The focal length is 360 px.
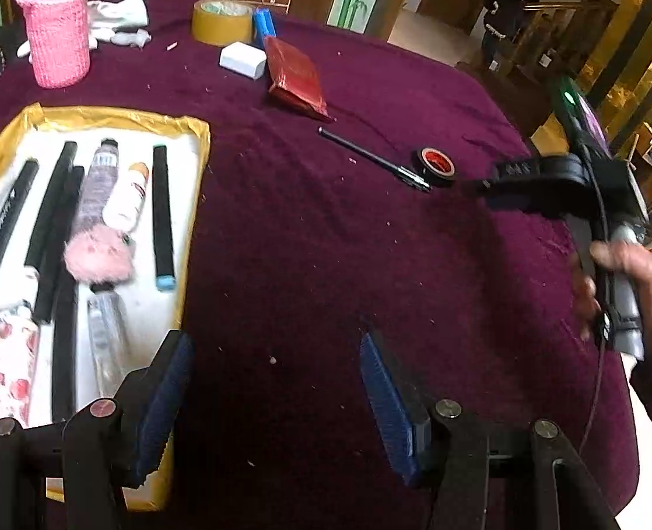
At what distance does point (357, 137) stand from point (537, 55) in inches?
133.26

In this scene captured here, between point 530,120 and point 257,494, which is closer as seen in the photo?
point 257,494

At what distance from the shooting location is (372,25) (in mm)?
1164

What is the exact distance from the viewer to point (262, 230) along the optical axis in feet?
0.936

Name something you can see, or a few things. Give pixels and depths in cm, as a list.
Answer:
- yellow tape roll [222,21]: 41.0 cm
- red packet [294,77]: 37.7 cm
- pink pom-pom [95,255]: 18.7 cm
- pink crocheted bottle [56,27]: 23.3 cm
- white eraser [242,59]: 38.9 cm

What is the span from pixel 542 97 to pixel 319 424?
3.243m

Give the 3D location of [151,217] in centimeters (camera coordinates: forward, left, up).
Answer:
(24.0, 12.7, 3.4)

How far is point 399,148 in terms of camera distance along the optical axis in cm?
41.7

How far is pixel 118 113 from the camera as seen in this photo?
0.804 ft

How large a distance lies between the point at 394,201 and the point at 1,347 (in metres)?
0.359

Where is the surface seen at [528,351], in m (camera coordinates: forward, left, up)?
(0.313, -0.206, -0.088)

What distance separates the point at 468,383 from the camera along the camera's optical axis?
0.892 feet

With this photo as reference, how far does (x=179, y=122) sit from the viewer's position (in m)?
0.263

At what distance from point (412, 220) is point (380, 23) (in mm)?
1149

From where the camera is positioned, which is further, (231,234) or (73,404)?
(231,234)

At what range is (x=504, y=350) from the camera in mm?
304

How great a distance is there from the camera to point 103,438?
0.194ft

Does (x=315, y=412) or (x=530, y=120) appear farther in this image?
(x=530, y=120)
